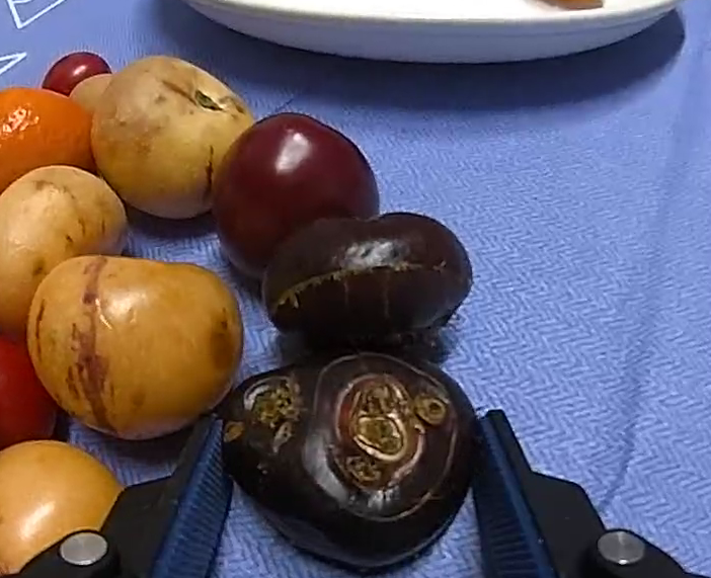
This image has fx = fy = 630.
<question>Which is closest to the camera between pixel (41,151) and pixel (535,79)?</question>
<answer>pixel (41,151)</answer>
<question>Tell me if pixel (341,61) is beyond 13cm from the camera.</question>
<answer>Yep</answer>
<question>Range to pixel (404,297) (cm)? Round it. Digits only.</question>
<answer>12</answer>
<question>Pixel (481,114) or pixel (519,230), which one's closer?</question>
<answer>pixel (519,230)</answer>
